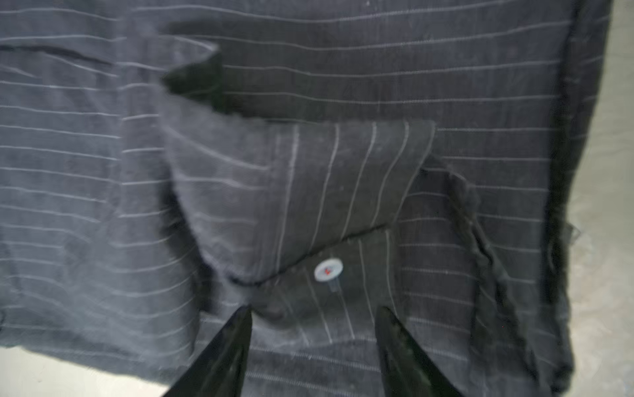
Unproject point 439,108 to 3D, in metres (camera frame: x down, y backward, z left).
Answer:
(-0.039, -0.105, -0.060)

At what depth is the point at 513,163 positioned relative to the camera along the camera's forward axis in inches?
4.01

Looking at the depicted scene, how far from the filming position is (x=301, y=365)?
0.410 feet

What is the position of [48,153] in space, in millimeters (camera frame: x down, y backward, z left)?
(-23, -131, 156)

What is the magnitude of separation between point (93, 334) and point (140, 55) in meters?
0.163

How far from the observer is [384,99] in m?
0.109

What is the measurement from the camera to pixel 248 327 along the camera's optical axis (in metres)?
0.090

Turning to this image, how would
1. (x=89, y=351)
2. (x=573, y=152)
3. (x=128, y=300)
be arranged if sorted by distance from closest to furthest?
(x=573, y=152) → (x=128, y=300) → (x=89, y=351)

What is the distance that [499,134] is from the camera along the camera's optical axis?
4.00 inches

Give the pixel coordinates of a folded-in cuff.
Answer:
[309, 192]

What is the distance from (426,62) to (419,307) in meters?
0.113

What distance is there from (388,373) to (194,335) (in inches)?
4.23

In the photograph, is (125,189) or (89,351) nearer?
(125,189)

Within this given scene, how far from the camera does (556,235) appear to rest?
0.328 ft

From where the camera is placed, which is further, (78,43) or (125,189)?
(78,43)

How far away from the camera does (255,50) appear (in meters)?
0.114

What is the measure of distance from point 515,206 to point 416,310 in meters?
0.066

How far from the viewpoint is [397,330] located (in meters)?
0.078
